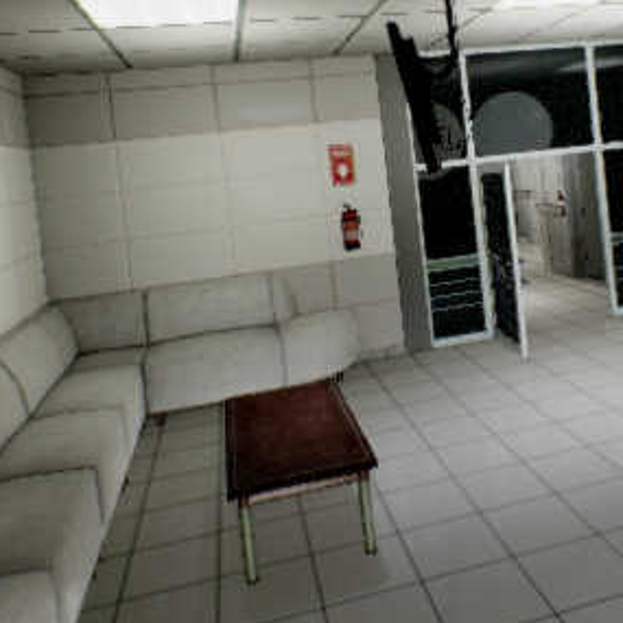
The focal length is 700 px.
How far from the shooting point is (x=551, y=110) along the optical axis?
7.57 m

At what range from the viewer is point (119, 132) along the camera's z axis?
7.08 meters

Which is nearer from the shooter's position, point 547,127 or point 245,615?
point 245,615

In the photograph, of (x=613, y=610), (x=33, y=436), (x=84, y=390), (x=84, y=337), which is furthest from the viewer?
(x=84, y=337)

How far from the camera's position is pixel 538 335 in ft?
25.5

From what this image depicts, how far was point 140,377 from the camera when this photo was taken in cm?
648

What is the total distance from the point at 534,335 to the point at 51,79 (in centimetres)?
570

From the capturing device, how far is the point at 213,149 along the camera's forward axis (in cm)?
722

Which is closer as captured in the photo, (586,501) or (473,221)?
(586,501)

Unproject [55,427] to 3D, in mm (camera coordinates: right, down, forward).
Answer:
(-1605, 677, 5067)

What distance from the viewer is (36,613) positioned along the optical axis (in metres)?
3.24

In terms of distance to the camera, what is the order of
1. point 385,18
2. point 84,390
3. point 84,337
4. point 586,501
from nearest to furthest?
1. point 586,501
2. point 385,18
3. point 84,390
4. point 84,337

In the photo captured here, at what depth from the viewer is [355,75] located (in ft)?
23.7

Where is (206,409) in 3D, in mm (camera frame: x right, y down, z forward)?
(-917, 833, 7036)

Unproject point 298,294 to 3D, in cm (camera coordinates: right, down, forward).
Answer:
(-10, -24, 761)

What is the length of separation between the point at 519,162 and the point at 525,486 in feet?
36.8

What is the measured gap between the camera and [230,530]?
472cm

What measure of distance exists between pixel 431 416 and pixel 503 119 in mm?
3597

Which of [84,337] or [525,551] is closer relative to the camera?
[525,551]

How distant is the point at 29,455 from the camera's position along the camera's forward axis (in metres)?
4.63

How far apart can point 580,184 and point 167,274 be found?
641 cm

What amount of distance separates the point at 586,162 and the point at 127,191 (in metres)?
6.79

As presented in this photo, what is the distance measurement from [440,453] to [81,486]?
2385 millimetres
